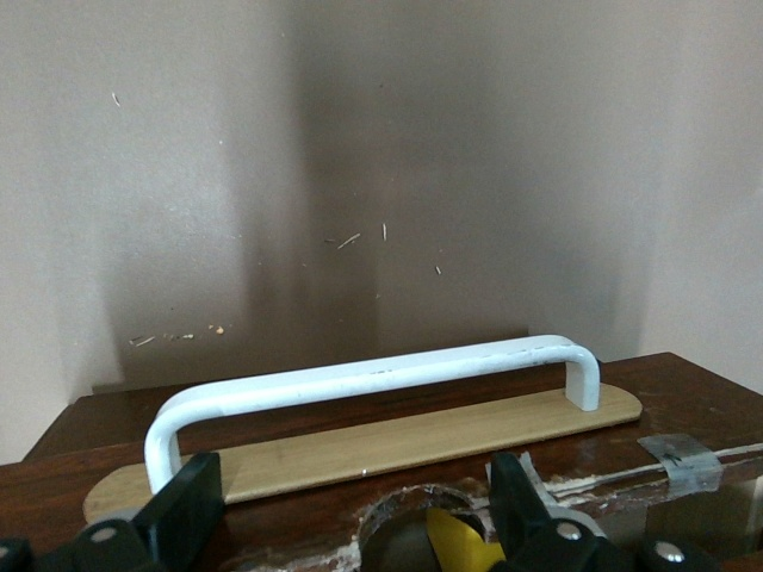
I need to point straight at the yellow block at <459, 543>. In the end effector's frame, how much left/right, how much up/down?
right 3.9 cm, down 3.4 cm

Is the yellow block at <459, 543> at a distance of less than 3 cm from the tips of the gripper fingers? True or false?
false

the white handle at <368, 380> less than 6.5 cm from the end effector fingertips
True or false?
true

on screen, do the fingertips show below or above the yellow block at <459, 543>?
above

